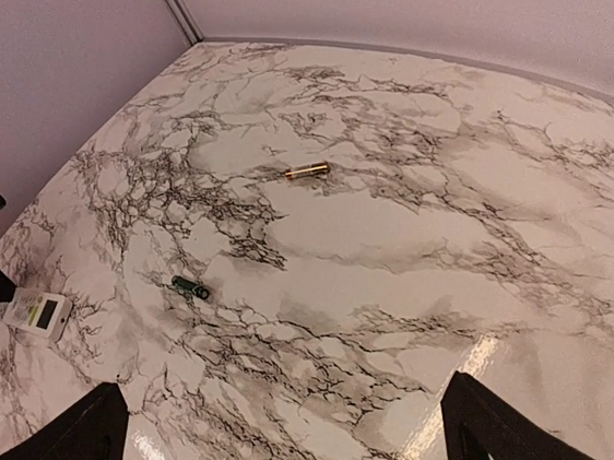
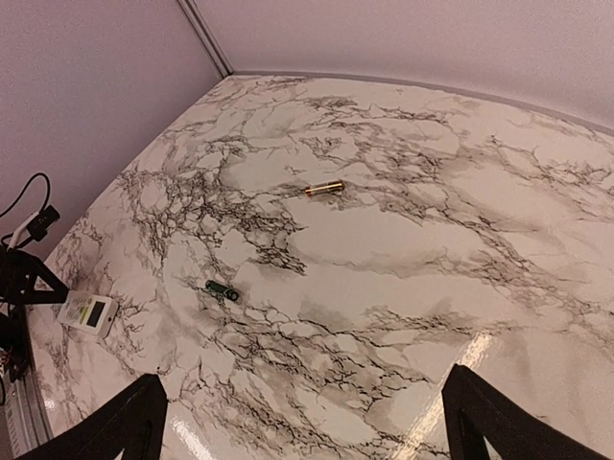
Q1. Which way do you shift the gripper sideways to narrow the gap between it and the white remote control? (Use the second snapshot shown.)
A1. left

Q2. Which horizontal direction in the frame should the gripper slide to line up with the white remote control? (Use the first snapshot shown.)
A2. left

